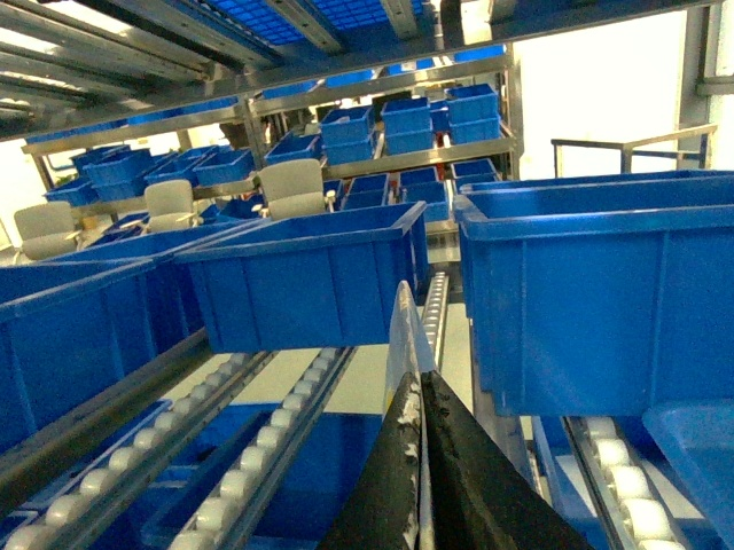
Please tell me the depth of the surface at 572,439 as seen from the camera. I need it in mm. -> I'd estimate 419 millimetres.
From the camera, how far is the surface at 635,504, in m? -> Around 0.308 metres.
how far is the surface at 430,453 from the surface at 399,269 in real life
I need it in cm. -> Roughly 57.5 centimetres.
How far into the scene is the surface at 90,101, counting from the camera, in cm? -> 103.5 centimetres.
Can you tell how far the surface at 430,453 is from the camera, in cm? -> Looks like 8.7 centimetres.
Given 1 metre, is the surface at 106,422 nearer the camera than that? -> Yep.
